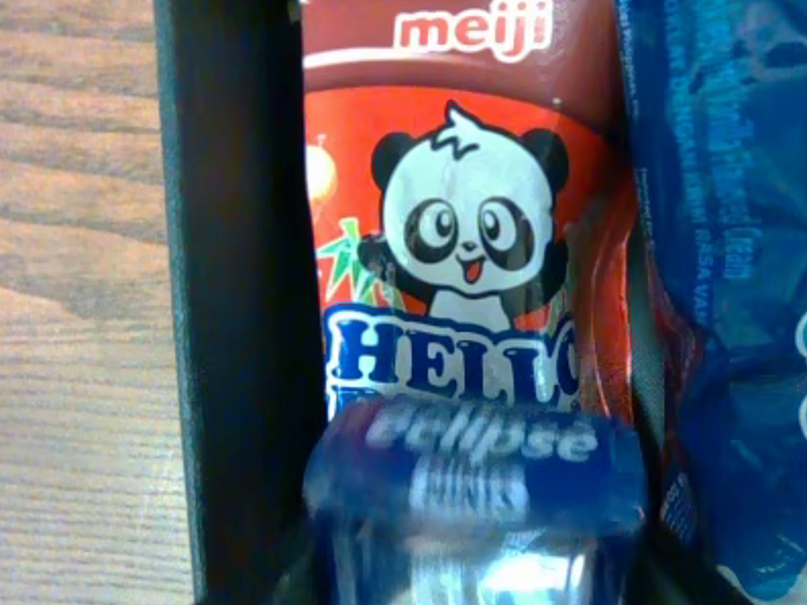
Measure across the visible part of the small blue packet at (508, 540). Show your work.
Real size ≈ 3.7 cm
Edges: (320, 540), (634, 540)
Size in the image = 634 − 320 = 314 px
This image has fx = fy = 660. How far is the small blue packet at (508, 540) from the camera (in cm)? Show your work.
Depth = focal length × real size / size in the image = 660 × 3.7 / 314 = 7.8 cm
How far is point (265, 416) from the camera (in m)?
0.105
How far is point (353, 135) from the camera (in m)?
0.103
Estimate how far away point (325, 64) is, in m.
0.102
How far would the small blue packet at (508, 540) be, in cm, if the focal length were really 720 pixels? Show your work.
Depth = focal length × real size / size in the image = 720 × 3.7 / 314 = 8.5 cm
